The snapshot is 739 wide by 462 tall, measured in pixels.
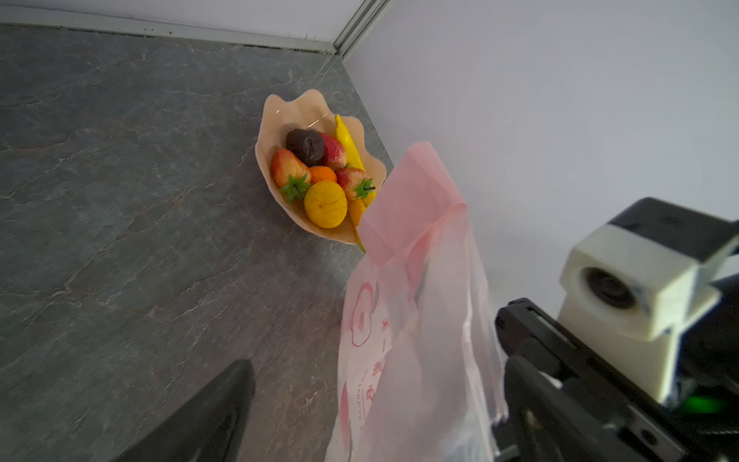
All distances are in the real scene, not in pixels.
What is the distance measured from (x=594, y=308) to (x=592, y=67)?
522 mm

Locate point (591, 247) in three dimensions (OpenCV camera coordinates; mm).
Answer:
(91, 8, 109)

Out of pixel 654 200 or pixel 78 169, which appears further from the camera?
pixel 78 169

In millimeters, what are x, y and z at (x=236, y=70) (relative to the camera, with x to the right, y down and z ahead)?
(-226, -242, 427)

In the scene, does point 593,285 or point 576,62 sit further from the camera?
point 576,62

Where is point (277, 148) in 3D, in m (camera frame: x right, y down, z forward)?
(-0.151, -0.115, 0.406)

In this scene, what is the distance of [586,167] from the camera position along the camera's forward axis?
502mm

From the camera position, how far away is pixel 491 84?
0.533 m

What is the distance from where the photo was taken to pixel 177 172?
1.074 feet

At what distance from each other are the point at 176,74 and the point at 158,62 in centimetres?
2.1

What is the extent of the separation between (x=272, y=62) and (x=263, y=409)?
0.527 m

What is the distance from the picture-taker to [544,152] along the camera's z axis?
1.732 feet

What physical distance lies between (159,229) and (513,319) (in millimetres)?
366

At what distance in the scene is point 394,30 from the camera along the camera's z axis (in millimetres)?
594

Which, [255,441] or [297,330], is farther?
[297,330]

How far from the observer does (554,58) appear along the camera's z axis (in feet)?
1.537

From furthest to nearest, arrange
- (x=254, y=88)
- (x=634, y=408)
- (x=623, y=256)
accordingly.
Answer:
(x=254, y=88) → (x=634, y=408) → (x=623, y=256)

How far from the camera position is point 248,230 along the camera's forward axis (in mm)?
368

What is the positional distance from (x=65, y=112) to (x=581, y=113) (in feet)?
2.426

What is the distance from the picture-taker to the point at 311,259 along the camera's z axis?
0.425m

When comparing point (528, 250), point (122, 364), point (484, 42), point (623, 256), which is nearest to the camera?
point (623, 256)

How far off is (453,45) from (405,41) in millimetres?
114

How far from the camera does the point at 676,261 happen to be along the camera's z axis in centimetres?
8.9
